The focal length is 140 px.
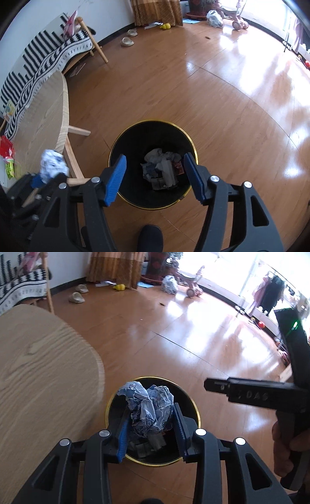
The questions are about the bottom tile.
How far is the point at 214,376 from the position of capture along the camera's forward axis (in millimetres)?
842

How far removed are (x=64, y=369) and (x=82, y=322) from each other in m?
0.97

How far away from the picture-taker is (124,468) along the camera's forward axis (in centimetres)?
42.8

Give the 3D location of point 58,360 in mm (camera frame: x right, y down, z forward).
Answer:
(-123, -22, 139)

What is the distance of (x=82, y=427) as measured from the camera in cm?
10.5

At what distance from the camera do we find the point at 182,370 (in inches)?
31.56

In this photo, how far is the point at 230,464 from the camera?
2.23 inches

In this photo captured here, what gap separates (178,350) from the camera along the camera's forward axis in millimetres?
902

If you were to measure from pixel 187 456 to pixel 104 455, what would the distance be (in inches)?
1.79

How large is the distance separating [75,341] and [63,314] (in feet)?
3.75

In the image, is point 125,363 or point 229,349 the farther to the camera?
point 229,349

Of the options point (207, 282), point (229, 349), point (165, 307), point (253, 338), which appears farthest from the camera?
point (207, 282)

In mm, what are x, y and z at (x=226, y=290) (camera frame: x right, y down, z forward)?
(1560, -1863, 2153)

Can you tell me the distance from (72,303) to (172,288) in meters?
1.36

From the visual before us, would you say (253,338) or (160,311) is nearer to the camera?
(160,311)

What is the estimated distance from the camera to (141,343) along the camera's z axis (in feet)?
2.81

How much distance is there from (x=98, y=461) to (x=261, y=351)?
6.763 feet

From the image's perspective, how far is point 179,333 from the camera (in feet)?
3.40

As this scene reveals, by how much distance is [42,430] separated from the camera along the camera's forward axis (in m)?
0.09

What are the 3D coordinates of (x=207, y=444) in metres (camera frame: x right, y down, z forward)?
(0.029, 0.037, 0.065)

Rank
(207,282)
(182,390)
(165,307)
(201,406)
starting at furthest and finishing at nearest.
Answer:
(207,282)
(165,307)
(201,406)
(182,390)

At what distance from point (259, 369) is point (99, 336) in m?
1.50

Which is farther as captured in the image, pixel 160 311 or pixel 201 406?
pixel 160 311
